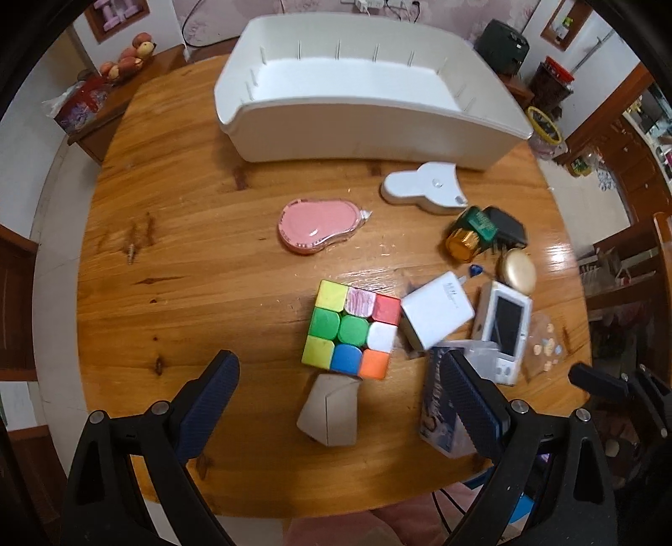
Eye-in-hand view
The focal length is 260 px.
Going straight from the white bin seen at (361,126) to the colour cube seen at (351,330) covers 16.3 centimeters.
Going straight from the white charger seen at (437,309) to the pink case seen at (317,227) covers 11.6 centimeters.
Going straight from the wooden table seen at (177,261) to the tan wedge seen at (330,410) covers 18.6 centimeters.
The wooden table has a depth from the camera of 20.7 centimeters.
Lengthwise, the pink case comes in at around 6.9 centimeters.
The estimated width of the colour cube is 5.3 centimeters.
